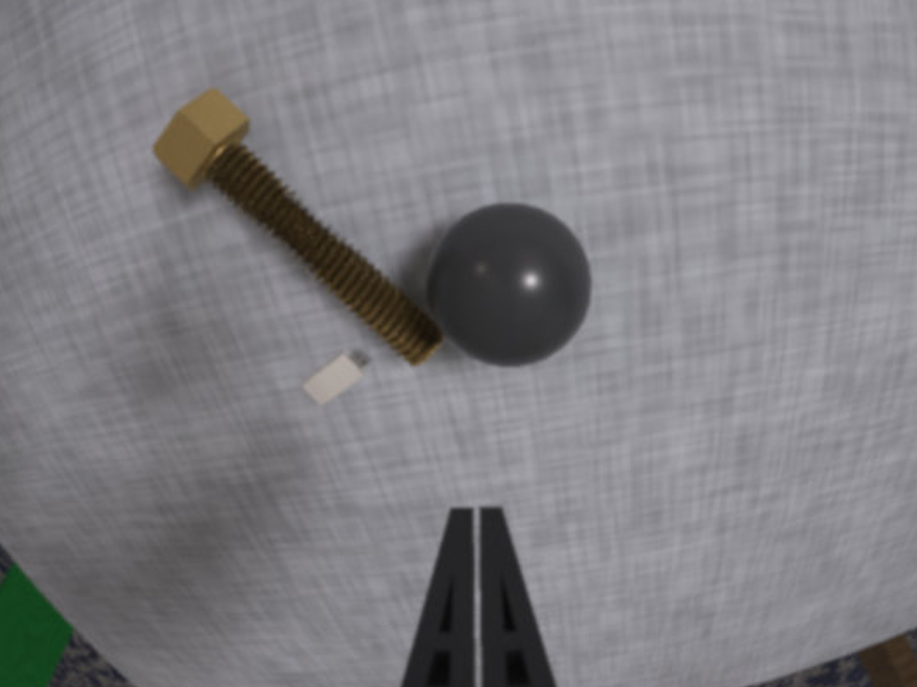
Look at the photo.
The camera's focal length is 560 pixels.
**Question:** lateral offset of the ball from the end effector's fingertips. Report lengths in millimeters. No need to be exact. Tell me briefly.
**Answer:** Best guess: 10 mm right.

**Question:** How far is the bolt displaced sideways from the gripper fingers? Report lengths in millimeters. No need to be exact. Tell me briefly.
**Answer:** For the bolt: 79 mm left.

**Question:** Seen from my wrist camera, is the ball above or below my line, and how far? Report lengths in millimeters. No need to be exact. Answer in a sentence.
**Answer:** It's 16 mm up.

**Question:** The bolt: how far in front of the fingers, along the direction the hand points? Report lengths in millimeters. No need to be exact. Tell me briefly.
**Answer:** 111 mm along the approach axis.

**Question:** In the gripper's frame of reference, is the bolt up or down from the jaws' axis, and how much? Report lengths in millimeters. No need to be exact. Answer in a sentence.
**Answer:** Offset is 47 mm up.

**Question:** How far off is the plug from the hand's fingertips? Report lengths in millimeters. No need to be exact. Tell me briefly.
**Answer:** Close to 151 mm.

